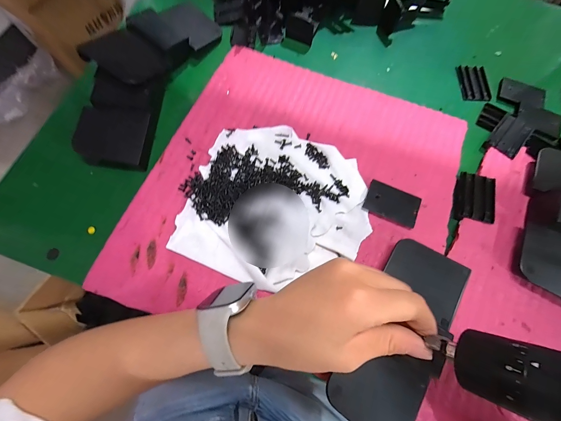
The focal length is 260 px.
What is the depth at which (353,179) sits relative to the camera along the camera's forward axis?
283 mm

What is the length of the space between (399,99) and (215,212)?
262 mm

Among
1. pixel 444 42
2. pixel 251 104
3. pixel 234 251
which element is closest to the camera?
pixel 234 251

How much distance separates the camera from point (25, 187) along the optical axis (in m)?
0.288

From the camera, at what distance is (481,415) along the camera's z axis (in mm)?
218

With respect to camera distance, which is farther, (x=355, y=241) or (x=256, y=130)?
(x=256, y=130)

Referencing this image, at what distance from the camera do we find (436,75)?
0.347 meters

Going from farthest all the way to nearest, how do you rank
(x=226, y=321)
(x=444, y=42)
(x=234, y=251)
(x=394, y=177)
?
(x=444, y=42), (x=394, y=177), (x=234, y=251), (x=226, y=321)

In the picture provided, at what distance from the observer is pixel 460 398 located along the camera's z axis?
224mm

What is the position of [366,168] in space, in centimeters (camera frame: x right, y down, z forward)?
(9.6, -4.7, 28.9)

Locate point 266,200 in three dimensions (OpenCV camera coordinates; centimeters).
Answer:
(-1.4, -1.0, 26.8)

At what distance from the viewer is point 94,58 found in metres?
0.288

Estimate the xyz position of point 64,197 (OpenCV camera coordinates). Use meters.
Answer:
(-0.274, -0.017, 0.329)

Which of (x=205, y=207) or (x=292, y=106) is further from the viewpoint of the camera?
(x=292, y=106)

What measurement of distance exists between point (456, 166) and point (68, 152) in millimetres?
453

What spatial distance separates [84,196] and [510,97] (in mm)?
570

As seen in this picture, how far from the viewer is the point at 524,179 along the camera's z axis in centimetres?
29.1

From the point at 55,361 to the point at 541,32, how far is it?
2.312ft

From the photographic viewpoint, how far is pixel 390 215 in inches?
10.64

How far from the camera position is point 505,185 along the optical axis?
28.9 centimetres

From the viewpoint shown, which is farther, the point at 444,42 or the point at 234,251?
the point at 444,42

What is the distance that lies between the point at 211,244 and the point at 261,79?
0.216 metres

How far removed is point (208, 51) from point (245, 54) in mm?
53
